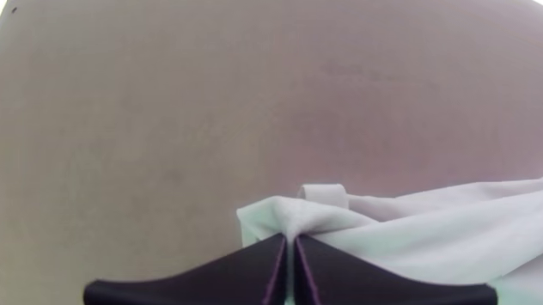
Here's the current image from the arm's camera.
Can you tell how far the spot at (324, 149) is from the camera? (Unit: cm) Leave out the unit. 16.1
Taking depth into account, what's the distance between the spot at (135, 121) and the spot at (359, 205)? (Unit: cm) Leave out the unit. 12.7
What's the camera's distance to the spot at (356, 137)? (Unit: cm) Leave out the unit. 16.4
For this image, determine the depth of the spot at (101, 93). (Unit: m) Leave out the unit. 0.157
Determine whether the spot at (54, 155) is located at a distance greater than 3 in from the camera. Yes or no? Yes.
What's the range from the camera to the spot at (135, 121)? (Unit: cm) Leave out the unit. 15.5
